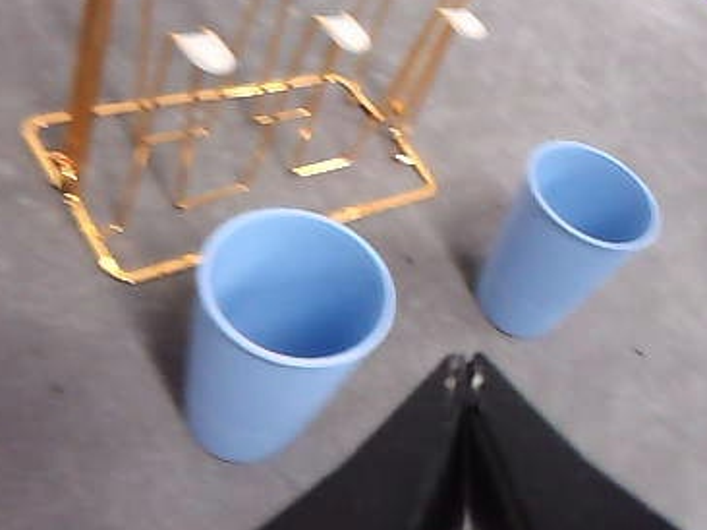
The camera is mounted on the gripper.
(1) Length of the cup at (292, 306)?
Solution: 111 millimetres.
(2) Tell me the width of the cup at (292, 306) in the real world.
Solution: 77 millimetres.
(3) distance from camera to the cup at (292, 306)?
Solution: 425 millimetres.
